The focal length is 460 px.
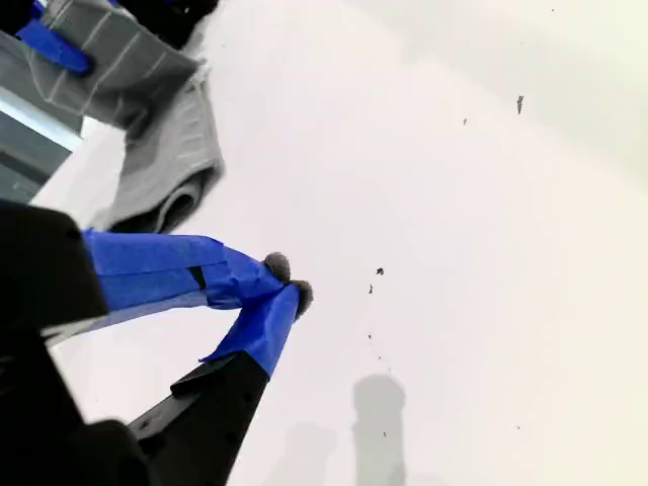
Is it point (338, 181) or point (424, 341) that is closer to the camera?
point (424, 341)

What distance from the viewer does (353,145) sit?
0.647ft

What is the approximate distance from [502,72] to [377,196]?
6.0 cm

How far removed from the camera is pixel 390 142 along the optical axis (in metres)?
0.182

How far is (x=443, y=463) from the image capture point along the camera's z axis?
11.7 centimetres

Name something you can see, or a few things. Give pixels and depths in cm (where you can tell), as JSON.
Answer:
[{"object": "table", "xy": [485, 252], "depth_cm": 13.4}, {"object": "towel", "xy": [163, 172]}]

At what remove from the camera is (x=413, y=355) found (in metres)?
0.136

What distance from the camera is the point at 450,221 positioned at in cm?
14.8

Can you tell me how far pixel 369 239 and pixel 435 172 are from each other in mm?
33

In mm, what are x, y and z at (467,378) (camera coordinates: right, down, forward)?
(37, 36, 123)

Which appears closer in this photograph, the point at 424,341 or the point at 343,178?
the point at 424,341

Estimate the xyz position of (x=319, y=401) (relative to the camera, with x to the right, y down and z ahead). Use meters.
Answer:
(-0.003, 0.053, 0.153)

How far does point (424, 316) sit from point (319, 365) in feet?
0.141

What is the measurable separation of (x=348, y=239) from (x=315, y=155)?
0.187 ft

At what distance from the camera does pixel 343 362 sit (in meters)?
0.153

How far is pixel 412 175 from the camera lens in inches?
6.57

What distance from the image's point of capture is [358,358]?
149 mm

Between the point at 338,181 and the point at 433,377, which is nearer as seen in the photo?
the point at 433,377
